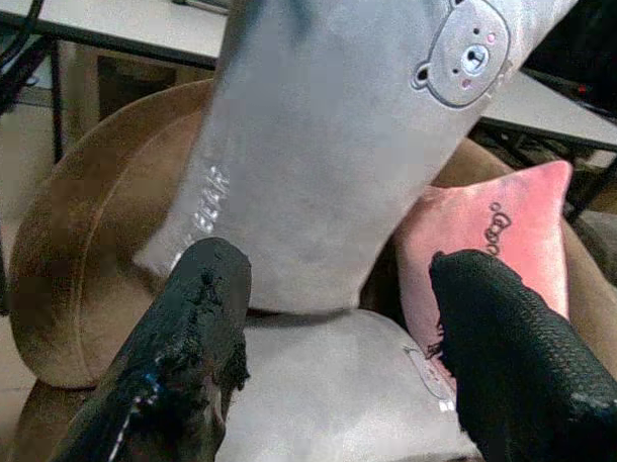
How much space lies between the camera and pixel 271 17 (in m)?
0.314

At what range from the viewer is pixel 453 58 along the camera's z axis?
0.332 metres

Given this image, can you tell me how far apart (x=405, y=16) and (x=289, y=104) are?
0.362 feet

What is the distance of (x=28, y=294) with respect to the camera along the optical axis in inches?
18.64

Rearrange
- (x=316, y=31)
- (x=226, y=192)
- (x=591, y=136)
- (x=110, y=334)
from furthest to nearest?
1. (x=591, y=136)
2. (x=110, y=334)
3. (x=226, y=192)
4. (x=316, y=31)

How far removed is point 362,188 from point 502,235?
0.724 feet

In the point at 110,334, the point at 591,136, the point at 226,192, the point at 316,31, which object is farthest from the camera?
the point at 591,136

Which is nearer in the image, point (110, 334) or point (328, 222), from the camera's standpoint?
point (328, 222)

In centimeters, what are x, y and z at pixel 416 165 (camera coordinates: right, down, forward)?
(10.3, -6.3, 39.6)

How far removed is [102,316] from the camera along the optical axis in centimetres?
51.3

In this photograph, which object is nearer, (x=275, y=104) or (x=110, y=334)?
(x=275, y=104)

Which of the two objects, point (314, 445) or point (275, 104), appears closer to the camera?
point (275, 104)

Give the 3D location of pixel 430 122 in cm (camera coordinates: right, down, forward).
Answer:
(10.7, -9.6, 36.3)

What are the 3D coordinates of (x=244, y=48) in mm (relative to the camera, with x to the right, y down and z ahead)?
(-53, -149, 334)

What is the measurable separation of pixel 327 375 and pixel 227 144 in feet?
0.932

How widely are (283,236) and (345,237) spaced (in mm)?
67

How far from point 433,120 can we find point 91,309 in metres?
0.443

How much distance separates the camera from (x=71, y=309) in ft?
1.604

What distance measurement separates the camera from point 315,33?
310 millimetres

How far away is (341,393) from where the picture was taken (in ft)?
1.557

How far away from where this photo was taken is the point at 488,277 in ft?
0.273

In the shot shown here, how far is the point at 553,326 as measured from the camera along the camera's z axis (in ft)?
0.222

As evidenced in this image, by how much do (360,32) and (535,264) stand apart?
0.357 m
